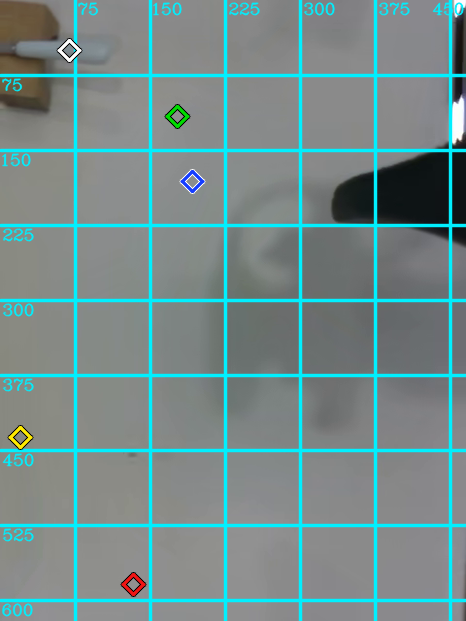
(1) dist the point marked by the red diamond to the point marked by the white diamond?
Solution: 35.3 cm
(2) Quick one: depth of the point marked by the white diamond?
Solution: 36.0 cm
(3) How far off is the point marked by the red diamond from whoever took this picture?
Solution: 41.7 cm
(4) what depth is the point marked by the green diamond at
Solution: 40.9 cm
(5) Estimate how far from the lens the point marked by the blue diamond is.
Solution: 40.9 cm
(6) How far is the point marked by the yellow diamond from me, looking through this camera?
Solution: 41.9 cm
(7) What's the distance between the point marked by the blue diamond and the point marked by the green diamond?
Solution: 4.5 cm
